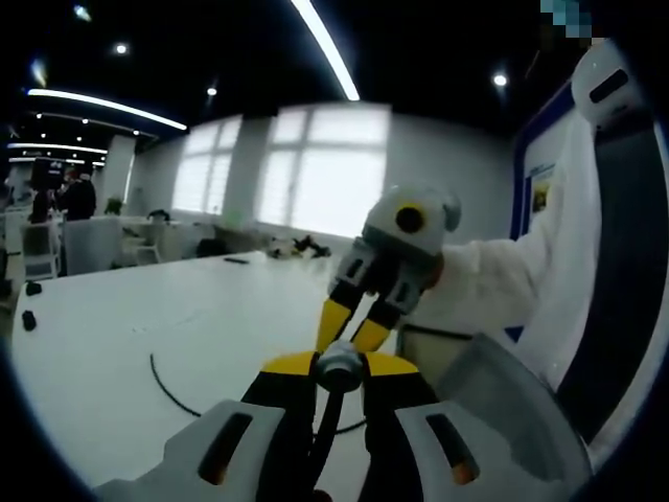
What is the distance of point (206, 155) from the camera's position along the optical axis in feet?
9.76

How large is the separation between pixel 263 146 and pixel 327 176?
1.08 meters

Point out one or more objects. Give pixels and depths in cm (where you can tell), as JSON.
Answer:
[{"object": "cable", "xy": [162, 387]}, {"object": "gland", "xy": [340, 366], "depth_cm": 9.1}]

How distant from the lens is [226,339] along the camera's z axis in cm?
49.7

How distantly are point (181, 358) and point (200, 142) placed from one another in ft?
13.14

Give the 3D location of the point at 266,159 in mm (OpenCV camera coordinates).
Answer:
(-978, -1277, 2709)

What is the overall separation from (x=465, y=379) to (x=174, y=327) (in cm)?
66.8

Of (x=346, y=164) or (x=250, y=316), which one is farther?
(x=346, y=164)

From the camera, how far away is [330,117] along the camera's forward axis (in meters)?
2.43

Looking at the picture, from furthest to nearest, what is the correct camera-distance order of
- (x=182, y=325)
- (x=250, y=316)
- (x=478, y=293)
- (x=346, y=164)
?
(x=346, y=164), (x=250, y=316), (x=182, y=325), (x=478, y=293)

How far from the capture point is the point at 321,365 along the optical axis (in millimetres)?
95

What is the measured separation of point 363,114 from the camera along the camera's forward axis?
2327 millimetres

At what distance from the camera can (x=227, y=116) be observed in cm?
281.5

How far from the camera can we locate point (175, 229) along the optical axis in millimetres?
2394

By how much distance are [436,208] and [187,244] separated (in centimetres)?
198.9

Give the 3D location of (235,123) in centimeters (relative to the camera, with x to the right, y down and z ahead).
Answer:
(-161.1, -204.0, 278.6)

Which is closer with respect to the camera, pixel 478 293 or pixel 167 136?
pixel 478 293

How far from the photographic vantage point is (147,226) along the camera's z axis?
7.076ft
